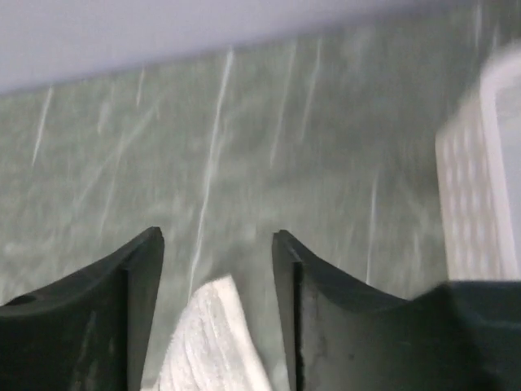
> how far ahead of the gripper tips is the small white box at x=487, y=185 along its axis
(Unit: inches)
~0.6in.
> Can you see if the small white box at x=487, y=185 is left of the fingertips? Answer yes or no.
No.
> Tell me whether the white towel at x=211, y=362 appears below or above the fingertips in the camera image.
Below.
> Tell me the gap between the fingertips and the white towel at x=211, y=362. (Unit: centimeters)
~13.3cm.
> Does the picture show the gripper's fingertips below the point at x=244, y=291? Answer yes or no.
No.
